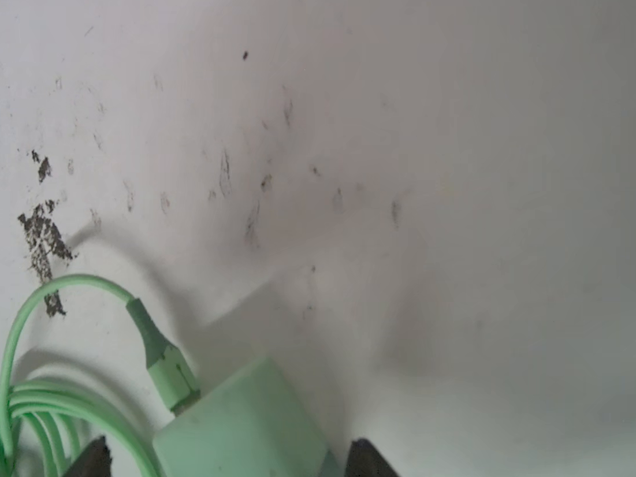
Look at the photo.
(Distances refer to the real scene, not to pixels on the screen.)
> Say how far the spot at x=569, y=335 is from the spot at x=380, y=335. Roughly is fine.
4 cm
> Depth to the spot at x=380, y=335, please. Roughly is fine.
12 cm
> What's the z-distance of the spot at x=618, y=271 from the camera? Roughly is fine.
11 cm
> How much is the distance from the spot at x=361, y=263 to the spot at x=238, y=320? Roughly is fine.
4 cm
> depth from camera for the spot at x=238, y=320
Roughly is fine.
13 cm
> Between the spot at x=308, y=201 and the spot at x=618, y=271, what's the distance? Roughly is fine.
8 cm
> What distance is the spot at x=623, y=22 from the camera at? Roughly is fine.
11 cm
